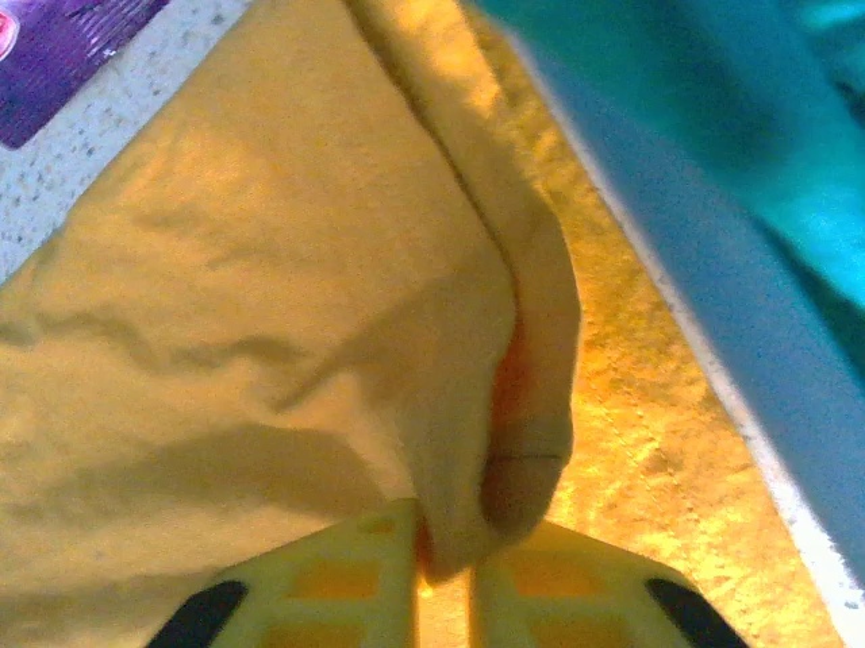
Prompt: What's the sideways correction so the jaws line up with the purple packet?
Response: 4.4in to the left.

Prompt: Distance from the jaw tips to the purple packet along the approach axis?
Response: About 4.2in.

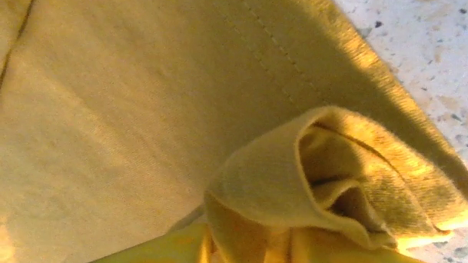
Prompt: What's the sideways correction so the jaws line up with the cloth seen at (161, 52)?
Response: 1.1in to the left.

Prompt: Distance from the jaw tips to the cloth seen at (161, 52) along the approach axis?
Response: About 0.9in.

